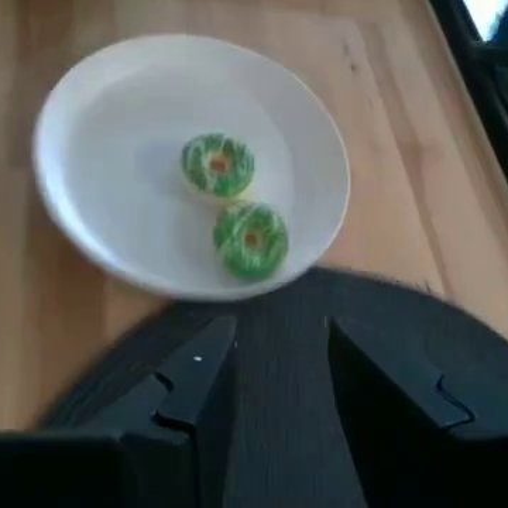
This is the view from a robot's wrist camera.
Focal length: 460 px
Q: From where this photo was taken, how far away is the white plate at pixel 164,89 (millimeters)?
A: That's 319 millimeters.
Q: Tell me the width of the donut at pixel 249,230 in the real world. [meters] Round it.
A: roughly 0.04 meters
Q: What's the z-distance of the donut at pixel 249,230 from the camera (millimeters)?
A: I'd estimate 274 millimeters.
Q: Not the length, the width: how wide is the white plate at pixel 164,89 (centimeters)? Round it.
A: Roughly 19 centimeters.
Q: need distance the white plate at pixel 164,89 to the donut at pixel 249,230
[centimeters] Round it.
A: 13 centimeters or so.
